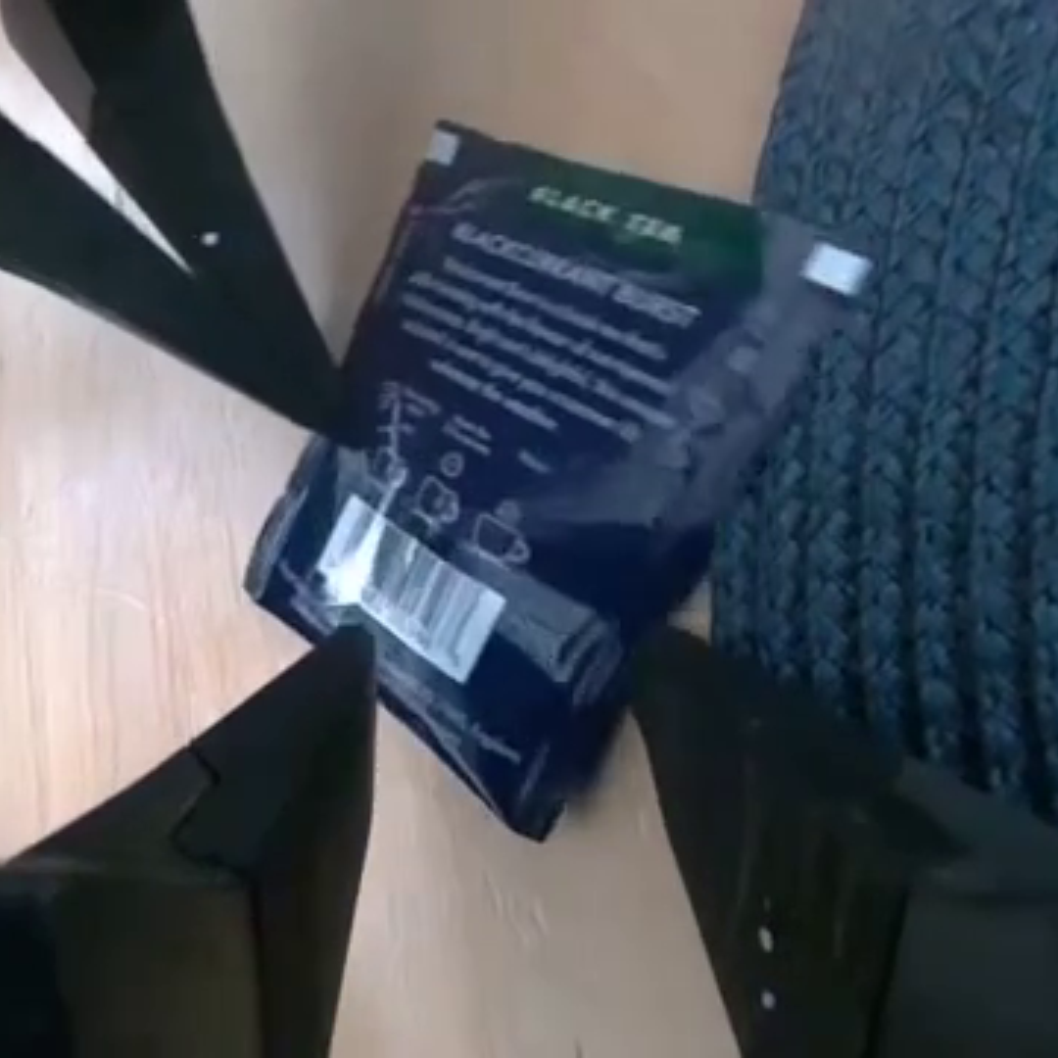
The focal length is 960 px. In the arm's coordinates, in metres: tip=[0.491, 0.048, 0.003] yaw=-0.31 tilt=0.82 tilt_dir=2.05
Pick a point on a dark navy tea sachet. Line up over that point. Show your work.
Dark navy tea sachet: at (521, 474)
Spot straight below the gripper: (542, 692)
Error right in the image ≈ -0.002 m
Error up in the image ≈ 0.026 m
Image right, in the arm's axes = (cos(yaw), sin(yaw)) = (cos(-0.31), sin(-0.31)) = (0.952, -0.305)
Image up, in the arm's axes = (-sin(yaw), cos(yaw)) = (0.305, 0.952)
Move = error right × image right + error up × image up = -0.002 × (0.952, -0.305) + 0.026 × (0.305, 0.952) = (0.006, 0.025) m
Target = tip + move = (0.491, 0.048) + (0.006, 0.025) = (0.497, 0.073) m
Length of the move = √(0.006² + 0.025²) = 0.026 m
Lined up before the move (within 0.02 m)? 0.026 ≥ 0.02, so no
